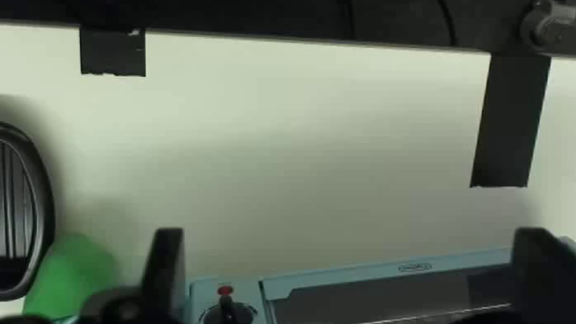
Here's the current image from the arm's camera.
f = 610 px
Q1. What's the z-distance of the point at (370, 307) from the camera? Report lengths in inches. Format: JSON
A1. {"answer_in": 17.8}

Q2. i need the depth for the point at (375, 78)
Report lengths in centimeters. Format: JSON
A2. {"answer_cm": 49.4}

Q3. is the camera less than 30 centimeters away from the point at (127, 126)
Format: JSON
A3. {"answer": false}

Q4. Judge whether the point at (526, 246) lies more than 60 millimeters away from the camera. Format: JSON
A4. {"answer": true}

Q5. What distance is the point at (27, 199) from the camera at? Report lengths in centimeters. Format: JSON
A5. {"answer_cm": 46.8}

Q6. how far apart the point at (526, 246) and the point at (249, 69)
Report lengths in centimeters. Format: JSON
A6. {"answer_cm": 34.4}

